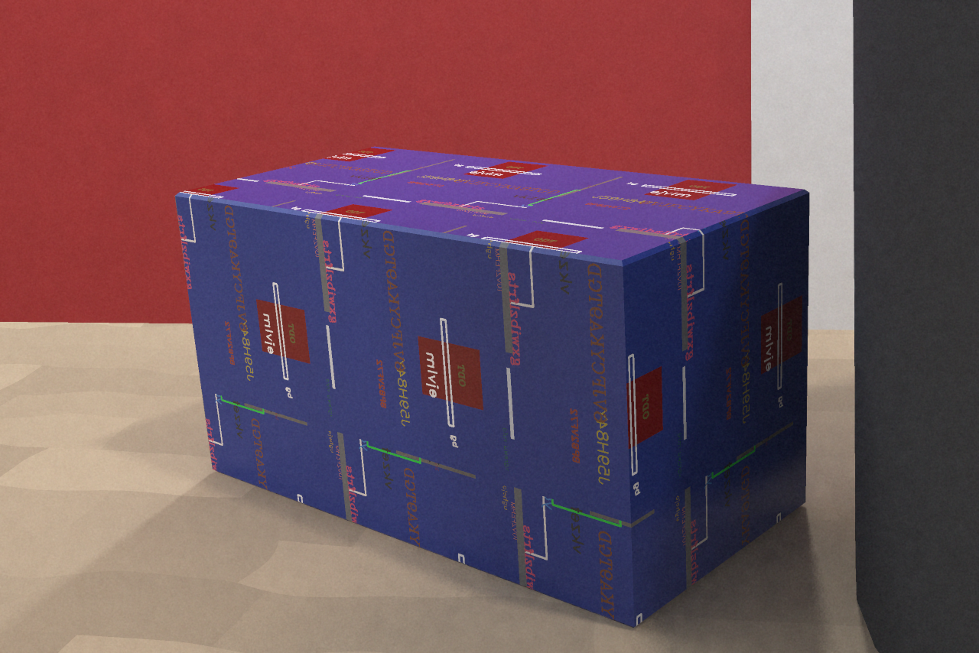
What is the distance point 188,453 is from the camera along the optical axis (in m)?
0.34

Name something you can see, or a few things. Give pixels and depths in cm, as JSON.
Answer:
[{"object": "box", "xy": [511, 360], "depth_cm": 24.7}]

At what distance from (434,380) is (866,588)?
0.300 ft

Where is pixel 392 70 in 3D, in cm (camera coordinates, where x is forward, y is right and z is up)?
(259.8, -19.2, 50.9)

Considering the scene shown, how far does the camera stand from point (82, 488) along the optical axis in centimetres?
32.3

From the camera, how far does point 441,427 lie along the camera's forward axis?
0.870 feet

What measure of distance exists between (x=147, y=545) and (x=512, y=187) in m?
0.11

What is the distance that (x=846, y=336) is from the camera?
0.40 m

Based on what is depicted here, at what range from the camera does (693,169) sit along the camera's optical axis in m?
2.58

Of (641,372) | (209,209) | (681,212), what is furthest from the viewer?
(209,209)

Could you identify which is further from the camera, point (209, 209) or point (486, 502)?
point (209, 209)

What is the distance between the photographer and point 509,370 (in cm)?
24.8

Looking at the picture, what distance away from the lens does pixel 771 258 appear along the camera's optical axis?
0.855 ft

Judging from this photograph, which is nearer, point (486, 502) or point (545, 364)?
point (545, 364)

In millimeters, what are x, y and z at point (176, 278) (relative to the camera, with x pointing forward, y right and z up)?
(2794, -670, 102)

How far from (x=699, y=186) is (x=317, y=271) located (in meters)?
0.08

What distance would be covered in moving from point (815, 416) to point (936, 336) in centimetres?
14.7

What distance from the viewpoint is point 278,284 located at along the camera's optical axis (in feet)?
0.95
